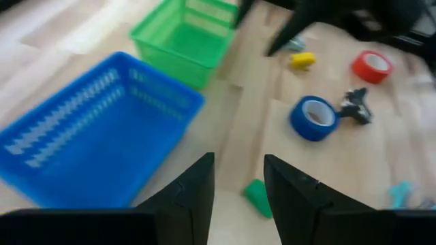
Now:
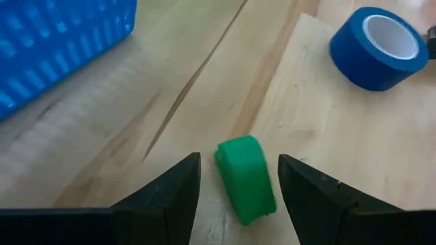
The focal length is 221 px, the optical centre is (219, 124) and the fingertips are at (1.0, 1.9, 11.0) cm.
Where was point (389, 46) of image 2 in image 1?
[318, 119]
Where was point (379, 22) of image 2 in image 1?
[311, 104]
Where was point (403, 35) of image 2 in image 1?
[324, 111]
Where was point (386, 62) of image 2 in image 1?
[316, 130]
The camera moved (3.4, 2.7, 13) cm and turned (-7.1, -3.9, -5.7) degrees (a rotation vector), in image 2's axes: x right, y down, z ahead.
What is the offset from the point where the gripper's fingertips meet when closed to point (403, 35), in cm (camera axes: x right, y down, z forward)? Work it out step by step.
Match in image 1: (324, 111)
Lens distortion: small
Corrected for the turn = (324, 111) rotated by (7.1, 3.9, 5.7) degrees = (347, 94)
Disparity in y = 94 - 35 = 59 px
Pixels from centre = 94 - 124 = -30 px
Depth = (focal length · move down - pixels from centre · move ahead) / disparity = (221 · 2.7 - (-30) · 13) / 59 = (596.7 - (-390)) / 59 = 986.7 / 59 = 16.7 cm
Right of the camera ≈ 14.1 cm
Down from the camera ≈ -6.8 cm
From the fingertips = (right, down, depth) - fingertips = (14.1, -6.8, 16.7) - (1.0, 1.9, 11.0) = (13.1, -8.7, 5.7) cm
Is that point where the fingertips would close? no
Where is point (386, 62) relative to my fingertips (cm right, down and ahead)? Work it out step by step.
Match in image 1: (316, 130)
Lens distortion: small
Corrected for the turn = (316, 130) rotated by (7.1, 3.9, 5.7) degrees = (335, 113)
Disparity in x = 335 - 386 = -51 px
Pixels from centre = 335 - 219 = 116 px
Depth = (focal length · move right - pixels from centre · move ahead) / disparity = (221 · 3.4 - 116 · 13) / (-51) = (751.4 - 1508) / (-51) = -756.6 / (-51) = 14.8 cm
Right of the camera ≈ 11.3 cm
Down from the camera ≈ -4.3 cm
From the fingertips = (right, down, depth) - fingertips = (11.3, -4.3, 14.8) - (1.0, 1.9, 11.0) = (10.3, -6.2, 3.8) cm
Is that point where the fingertips would close? no
